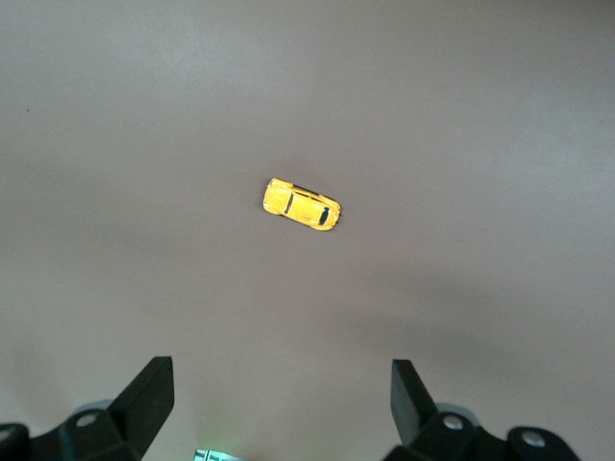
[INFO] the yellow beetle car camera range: 0.50 meters
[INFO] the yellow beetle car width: 0.04 meters
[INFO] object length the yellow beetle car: 0.11 meters
